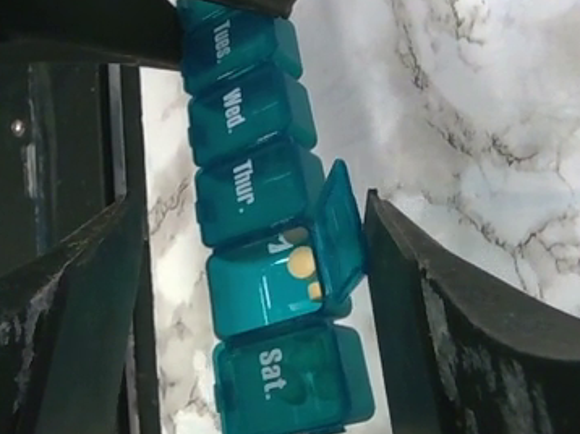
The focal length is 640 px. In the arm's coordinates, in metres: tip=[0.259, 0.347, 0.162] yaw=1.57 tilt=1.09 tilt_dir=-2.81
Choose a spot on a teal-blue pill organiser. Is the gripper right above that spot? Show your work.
Teal-blue pill organiser: pixel (297, 272)
Going straight down, the gripper lands at: (331, 213)
Error right in the image ≈ -0.008 m
Error up in the image ≈ -0.017 m
Image right, in the arm's axes = (cos(yaw), sin(yaw)) = (cos(1.57), sin(1.57)) = (0.001, 1.000)
Image up, in the arm's axes = (-sin(yaw), cos(yaw)) = (-1.000, 0.001)
Move = error right * image right + error up * image up = -0.008 * (0.001, 1.000) + (-0.017) * (-1.000, 0.001) = (0.017, -0.008) m
Target = tip + move = (0.259, 0.347) + (0.017, -0.008) = (0.276, 0.339) m
Length of the move = sqrt(0.017^2 + (-0.008)^2) = 0.019 m
Lined up (within 0.02 m)? 0.019 < 0.02, so yes
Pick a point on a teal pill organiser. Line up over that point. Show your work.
Teal pill organiser: pixel (250, 110)
Going straight down, the gripper lands at: (331, 213)
Error right in the image ≈ -0.033 m
Error up in the image ≈ 0.033 m
Image right, in the arm's axes = (cos(yaw), sin(yaw)) = (cos(1.57), sin(1.57)) = (0.001, 1.000)
Image up, in the arm's axes = (-sin(yaw), cos(yaw)) = (-1.000, 0.001)
Move = error right * image right + error up * image up = -0.033 * (0.001, 1.000) + 0.033 * (-1.000, 0.001) = (-0.033, -0.033) m
Target = tip + move = (0.259, 0.347) + (-0.033, -0.033) = (0.226, 0.314) m
Length of the move = sqrt((-0.033)^2 + (-0.033)^2) = 0.047 m
Lined up to begin with (within 0.02 m)? 0.047 >= 0.02, so no
